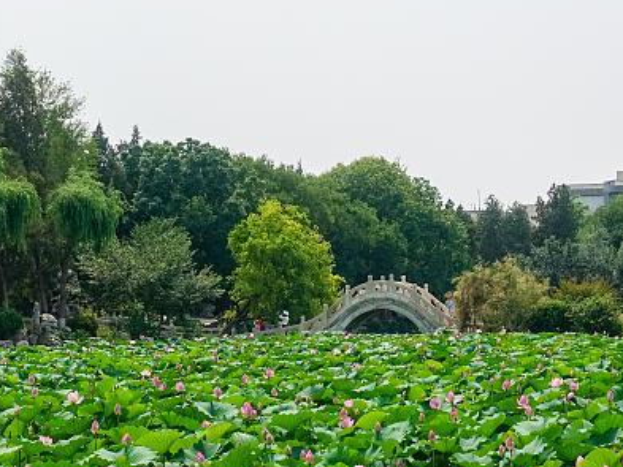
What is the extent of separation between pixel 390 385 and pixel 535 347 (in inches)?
182

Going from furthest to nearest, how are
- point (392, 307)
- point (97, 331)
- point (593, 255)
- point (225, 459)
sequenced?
point (593, 255) > point (392, 307) > point (97, 331) > point (225, 459)

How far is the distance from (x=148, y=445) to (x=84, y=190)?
28.2 m

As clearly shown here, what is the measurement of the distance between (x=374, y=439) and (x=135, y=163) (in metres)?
39.8

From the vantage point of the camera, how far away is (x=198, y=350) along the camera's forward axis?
12.8 meters

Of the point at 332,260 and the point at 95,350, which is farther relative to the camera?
the point at 332,260

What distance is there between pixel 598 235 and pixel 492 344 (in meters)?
40.5

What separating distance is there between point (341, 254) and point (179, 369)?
129 feet

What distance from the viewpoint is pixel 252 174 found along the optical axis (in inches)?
1779

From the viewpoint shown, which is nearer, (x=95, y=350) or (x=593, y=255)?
(x=95, y=350)

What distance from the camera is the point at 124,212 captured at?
42.5 m

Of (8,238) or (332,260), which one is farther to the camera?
(332,260)

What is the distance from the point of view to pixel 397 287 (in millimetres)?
35137

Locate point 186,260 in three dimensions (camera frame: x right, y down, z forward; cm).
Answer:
(-346, 75, 3398)

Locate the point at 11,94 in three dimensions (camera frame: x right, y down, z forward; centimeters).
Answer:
(-919, -429, 3805)

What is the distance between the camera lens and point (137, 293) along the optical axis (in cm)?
3230

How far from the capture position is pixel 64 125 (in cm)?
3873

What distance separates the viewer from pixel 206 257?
4235 centimetres

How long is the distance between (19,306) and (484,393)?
100 feet

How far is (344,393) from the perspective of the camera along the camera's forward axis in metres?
7.55

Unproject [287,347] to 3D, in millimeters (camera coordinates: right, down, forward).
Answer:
(-257, 1250, 13343)

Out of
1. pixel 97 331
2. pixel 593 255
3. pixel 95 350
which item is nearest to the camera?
pixel 95 350

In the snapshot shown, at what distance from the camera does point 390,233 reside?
50.5 meters
